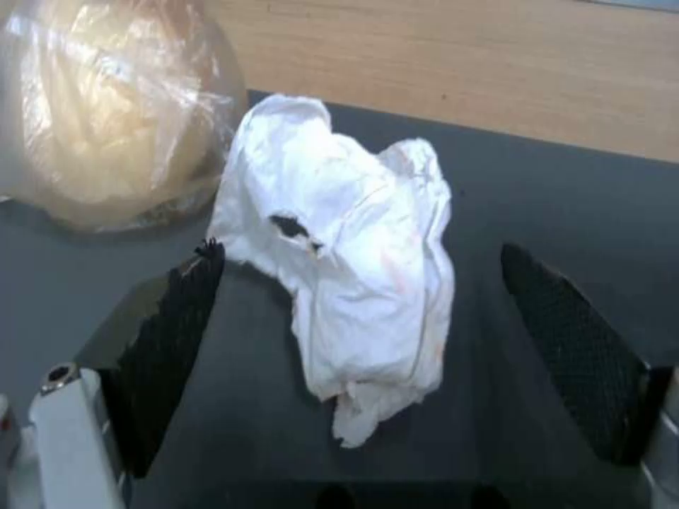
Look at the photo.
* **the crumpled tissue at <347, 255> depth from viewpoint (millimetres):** 90
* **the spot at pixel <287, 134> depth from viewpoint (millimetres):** 94
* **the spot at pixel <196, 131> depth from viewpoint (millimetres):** 124
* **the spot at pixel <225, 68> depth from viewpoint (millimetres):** 137
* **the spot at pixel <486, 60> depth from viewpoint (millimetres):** 269
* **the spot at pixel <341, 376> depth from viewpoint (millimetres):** 90
